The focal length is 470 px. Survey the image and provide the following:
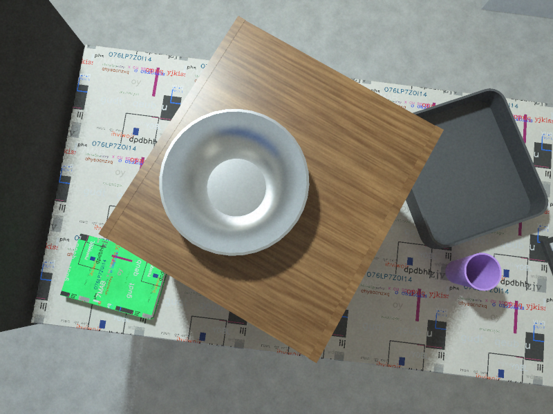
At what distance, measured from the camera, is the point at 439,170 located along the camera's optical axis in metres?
0.96

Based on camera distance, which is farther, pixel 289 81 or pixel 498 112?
pixel 498 112

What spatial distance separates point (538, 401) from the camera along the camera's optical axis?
1.76m

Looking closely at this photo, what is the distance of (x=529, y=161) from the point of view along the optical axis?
0.91 meters

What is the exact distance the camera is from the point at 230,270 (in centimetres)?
55.2

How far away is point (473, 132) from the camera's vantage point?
0.97 meters

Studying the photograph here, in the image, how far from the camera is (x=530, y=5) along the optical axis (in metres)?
1.91

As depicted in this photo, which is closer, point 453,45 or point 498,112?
point 498,112

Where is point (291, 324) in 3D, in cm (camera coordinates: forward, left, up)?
(54.5, -1.7, -13.6)

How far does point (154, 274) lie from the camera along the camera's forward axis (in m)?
0.89

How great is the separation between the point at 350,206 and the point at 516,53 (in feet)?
5.81

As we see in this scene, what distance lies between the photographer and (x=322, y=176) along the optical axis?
1.874 feet

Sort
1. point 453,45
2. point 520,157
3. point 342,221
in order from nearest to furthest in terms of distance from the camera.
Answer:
point 342,221, point 520,157, point 453,45

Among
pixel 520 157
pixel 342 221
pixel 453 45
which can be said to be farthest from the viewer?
pixel 453 45

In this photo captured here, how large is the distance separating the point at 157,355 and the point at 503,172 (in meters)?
1.34

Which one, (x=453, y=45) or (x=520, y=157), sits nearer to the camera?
(x=520, y=157)

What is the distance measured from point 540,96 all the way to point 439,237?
134.4cm

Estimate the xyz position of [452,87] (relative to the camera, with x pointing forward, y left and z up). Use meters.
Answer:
(1.925, -0.715, 0.487)

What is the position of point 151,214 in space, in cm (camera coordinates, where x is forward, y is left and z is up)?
(55.9, 14.7, -0.9)

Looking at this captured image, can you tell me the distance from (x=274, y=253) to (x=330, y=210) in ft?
0.28

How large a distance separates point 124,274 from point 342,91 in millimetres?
547

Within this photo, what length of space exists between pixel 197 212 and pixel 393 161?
0.24 meters

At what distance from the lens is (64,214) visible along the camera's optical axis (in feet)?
3.05
